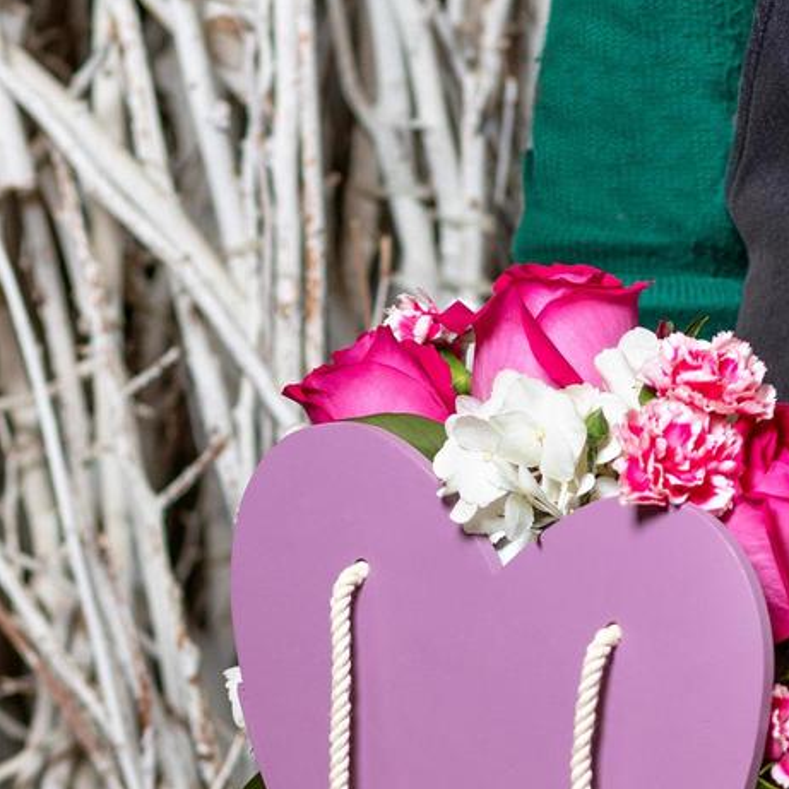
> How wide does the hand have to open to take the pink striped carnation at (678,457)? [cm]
~3.8 centimetres
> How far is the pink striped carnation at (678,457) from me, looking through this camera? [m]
~0.838 metres
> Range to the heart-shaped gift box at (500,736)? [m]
~0.889 metres
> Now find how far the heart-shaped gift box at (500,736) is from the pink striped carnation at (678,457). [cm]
~11.5 centimetres
